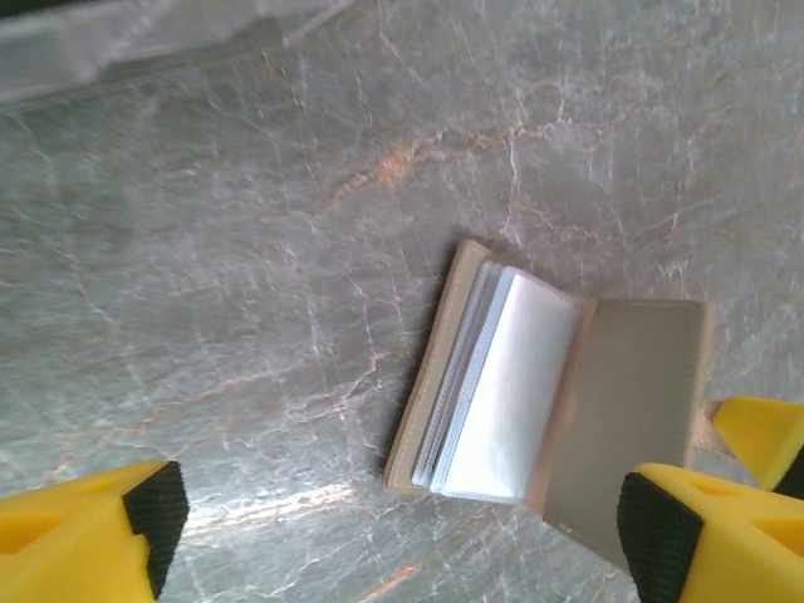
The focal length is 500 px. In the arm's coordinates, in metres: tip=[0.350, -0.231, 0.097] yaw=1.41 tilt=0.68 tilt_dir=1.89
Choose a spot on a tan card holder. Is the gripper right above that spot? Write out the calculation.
Tan card holder: at (626, 402)
Spot straight below the gripper: (253, 378)
Gap right in the picture ≈ 0.134 m
Gap up in the picture ≈ -0.024 m
Picture right, in the arm's axes = (cos(yaw), sin(yaw)) = (cos(1.41), sin(1.41)) = (0.160, 0.987)
Picture up, in the arm's axes = (-sin(yaw), cos(yaw)) = (-0.987, 0.160)
Move = gap right × picture right + gap up × picture up = 0.134 × (0.160, 0.987) + (-0.024) × (-0.987, 0.160) = (0.045, 0.128) m
Target = tip + move = (0.350, -0.231) + (0.045, 0.128) = (0.395, -0.103) m
Length of the move = √(0.045² + 0.128²) = 0.136 m
Lined up (within 0.02 m)? 0.136 ≥ 0.02, so no
